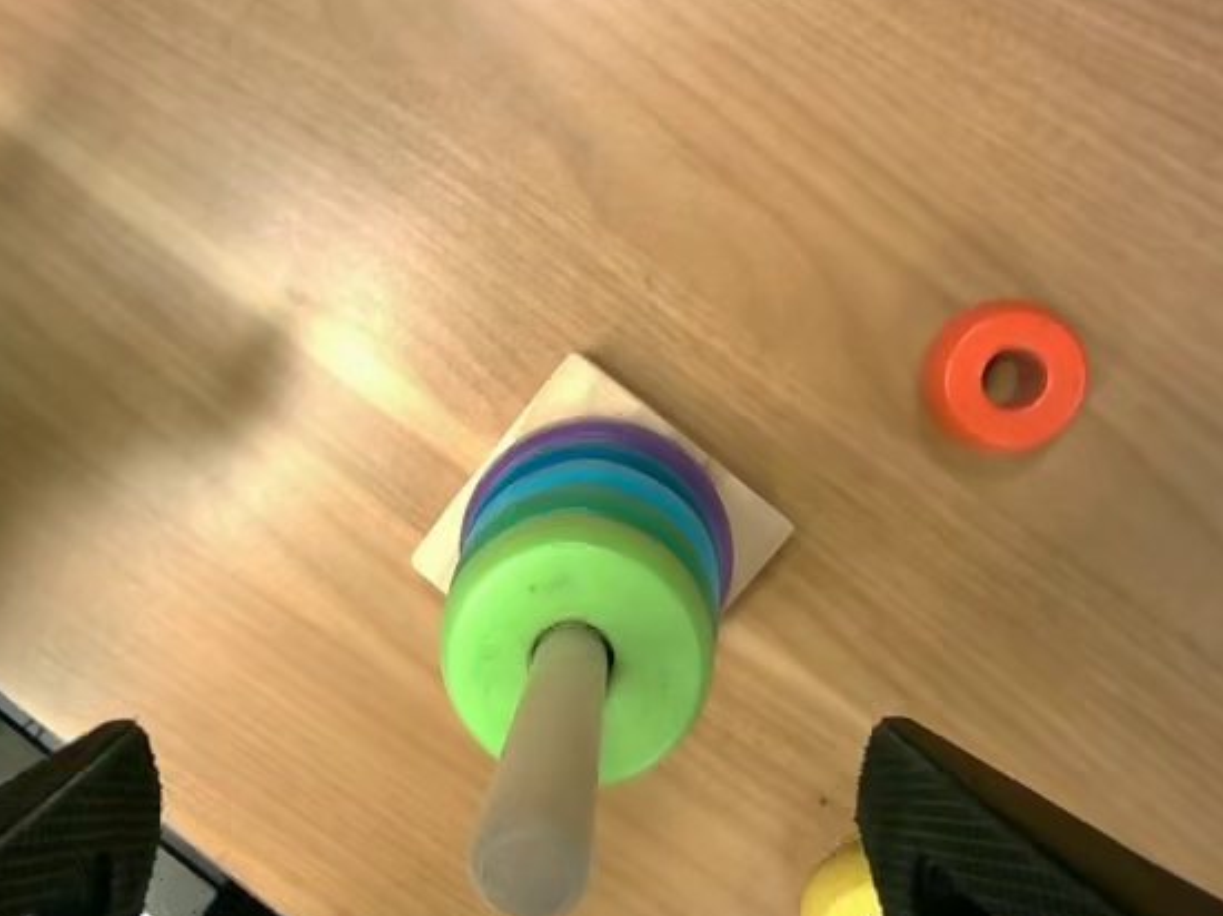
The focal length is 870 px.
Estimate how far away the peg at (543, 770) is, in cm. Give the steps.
Physical size ~ 1.4 cm
Opposite edges: (498, 764), (597, 779)
Size in the image = sqrt((597 - 498)**2 + (779 - 764)**2) = 100 px
Distance from the camera = focal length * physical size / size in the image = 870 * 1.4 / 100 = 12.2 cm
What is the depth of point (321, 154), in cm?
27.7
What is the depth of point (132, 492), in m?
0.30
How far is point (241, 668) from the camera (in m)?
0.30
